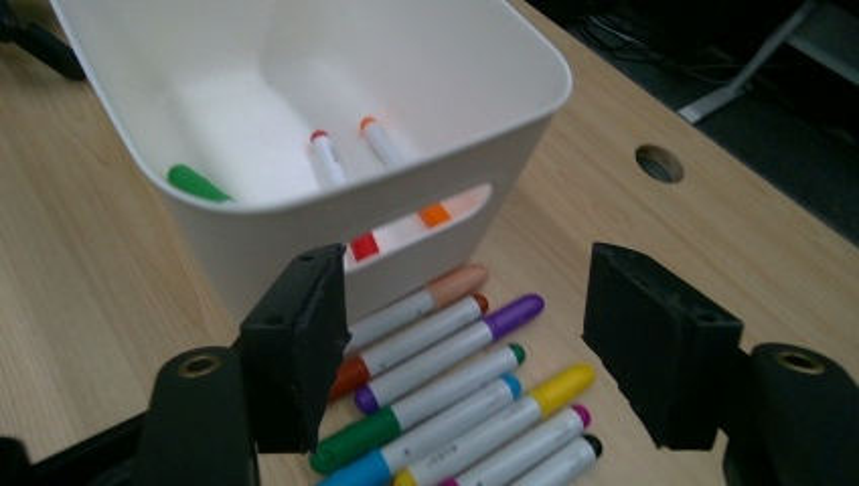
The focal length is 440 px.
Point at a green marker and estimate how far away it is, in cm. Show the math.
Pixel: (373, 430)
Opposite edges: (310, 464), (524, 352)
Size in the image = sqrt((524 - 310)^2 + (464 - 352)^2) = 242 px
Real size ≈ 13.2 cm
Depth = focal length * real size / size in the image = 440 * 13.2 / 242 = 24.0 cm
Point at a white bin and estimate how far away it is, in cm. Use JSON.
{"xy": [221, 75], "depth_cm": 34.6}
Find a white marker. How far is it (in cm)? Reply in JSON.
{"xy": [543, 440], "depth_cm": 23.9}
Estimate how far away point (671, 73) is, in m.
1.771
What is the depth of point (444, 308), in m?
0.277
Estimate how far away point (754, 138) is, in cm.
161.4
